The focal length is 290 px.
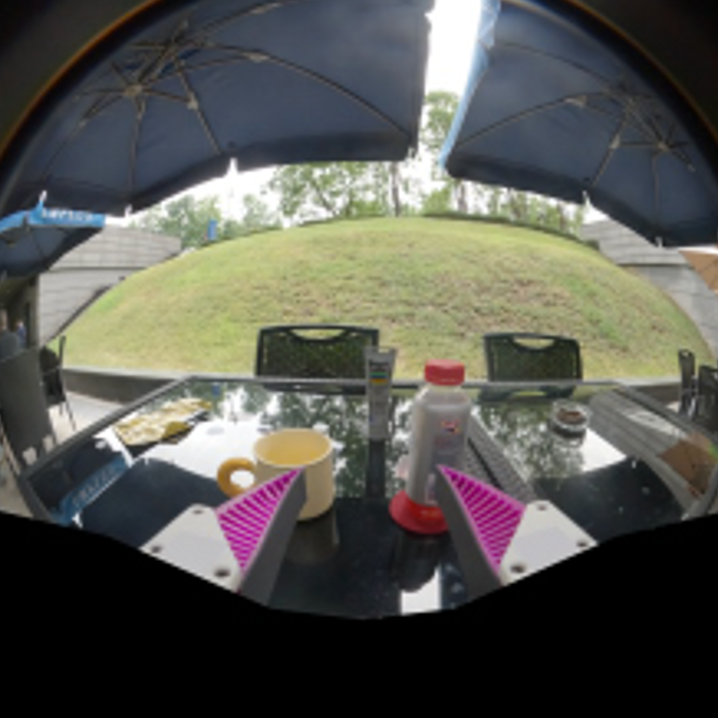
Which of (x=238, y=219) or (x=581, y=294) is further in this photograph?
(x=238, y=219)

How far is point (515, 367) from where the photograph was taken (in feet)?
3.084

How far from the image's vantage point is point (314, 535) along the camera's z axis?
0.879 ft

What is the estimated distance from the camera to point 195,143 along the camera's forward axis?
1.303 m

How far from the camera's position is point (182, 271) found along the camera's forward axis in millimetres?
4236

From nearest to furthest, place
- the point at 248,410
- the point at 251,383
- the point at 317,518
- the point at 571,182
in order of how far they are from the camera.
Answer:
the point at 317,518 < the point at 248,410 < the point at 251,383 < the point at 571,182

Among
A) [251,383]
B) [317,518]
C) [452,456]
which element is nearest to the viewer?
[452,456]

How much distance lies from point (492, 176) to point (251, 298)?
10.679ft

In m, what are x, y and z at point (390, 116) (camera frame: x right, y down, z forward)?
(0.178, -1.422, 1.224)

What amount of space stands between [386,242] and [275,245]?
182.0cm

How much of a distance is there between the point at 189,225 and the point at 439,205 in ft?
14.635

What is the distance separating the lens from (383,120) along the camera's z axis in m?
1.253

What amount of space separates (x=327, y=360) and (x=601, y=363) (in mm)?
3781

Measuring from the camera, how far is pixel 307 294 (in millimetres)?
3669

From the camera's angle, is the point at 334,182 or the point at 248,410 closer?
the point at 248,410

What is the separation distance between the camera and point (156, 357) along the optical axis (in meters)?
3.172

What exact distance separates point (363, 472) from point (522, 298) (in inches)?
155.39

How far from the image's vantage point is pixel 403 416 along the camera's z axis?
605 mm

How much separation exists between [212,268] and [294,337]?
4.052m

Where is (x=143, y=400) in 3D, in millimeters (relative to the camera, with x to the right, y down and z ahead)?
(-581, 111, 605)

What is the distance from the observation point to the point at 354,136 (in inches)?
56.35

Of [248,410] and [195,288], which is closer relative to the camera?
[248,410]

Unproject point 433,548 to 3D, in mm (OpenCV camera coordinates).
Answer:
(76, 197, 244)
